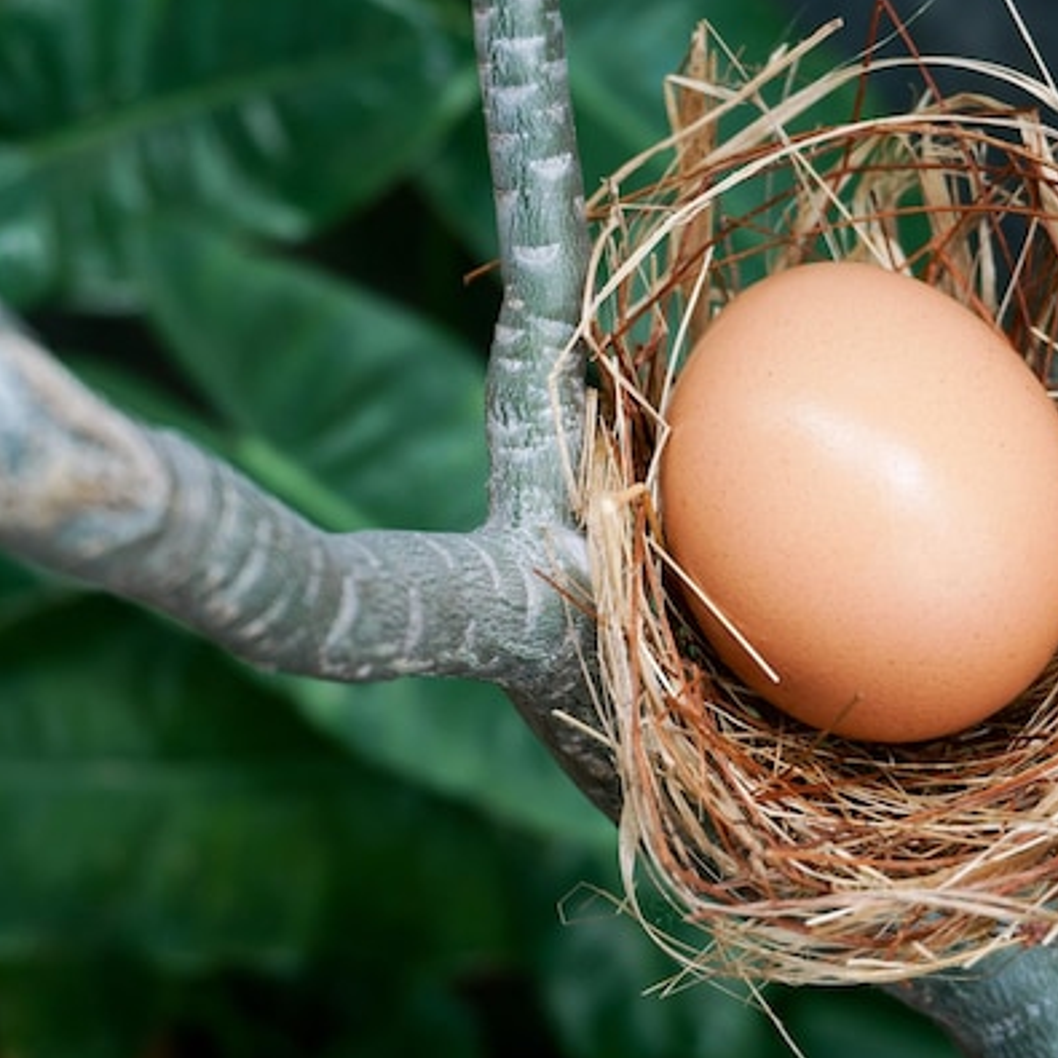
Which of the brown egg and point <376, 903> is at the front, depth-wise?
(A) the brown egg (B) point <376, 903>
(A) the brown egg

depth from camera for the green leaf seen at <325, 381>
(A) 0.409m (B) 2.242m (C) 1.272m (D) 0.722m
(A) 0.409m

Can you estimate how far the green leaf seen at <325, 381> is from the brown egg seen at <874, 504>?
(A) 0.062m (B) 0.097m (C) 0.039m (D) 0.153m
(D) 0.153m

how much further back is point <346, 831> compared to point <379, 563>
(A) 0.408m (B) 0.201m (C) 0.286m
(B) 0.201m

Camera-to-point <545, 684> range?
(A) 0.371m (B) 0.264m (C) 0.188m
(B) 0.264m

